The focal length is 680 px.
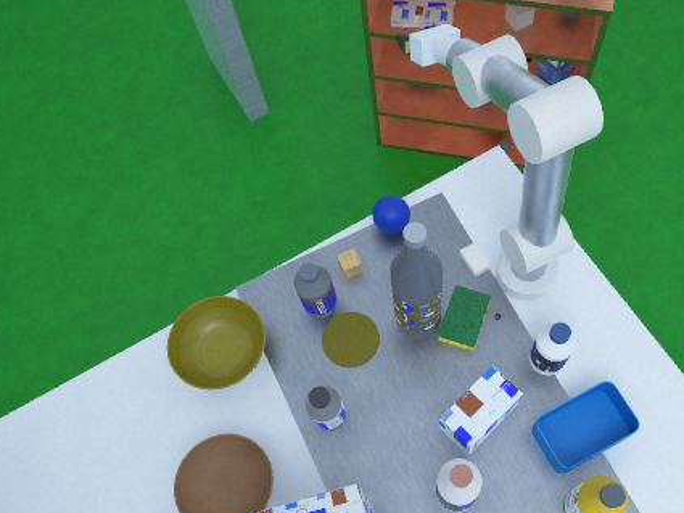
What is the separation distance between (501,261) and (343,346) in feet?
0.982

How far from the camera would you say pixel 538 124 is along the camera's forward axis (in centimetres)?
77.3

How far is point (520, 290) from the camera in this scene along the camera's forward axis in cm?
109.2

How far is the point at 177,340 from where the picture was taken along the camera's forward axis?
1.127 meters

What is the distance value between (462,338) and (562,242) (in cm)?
22.0

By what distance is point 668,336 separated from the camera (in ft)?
6.048

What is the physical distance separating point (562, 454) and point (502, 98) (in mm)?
535

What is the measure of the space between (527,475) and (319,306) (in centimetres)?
42.1

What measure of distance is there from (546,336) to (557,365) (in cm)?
6.6

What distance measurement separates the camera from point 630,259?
1.962 metres

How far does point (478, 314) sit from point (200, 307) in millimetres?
460

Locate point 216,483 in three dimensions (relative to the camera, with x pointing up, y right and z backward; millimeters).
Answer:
(-352, -194, -1043)

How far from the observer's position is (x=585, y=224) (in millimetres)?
2031

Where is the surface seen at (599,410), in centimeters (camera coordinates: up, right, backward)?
(-24.2, 40.4, -101.9)

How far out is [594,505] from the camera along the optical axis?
2.736 feet

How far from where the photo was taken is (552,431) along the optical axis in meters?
1.014

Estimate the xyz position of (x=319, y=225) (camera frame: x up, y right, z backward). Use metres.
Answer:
(0.093, -0.068, -2.135)

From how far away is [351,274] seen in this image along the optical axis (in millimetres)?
1169
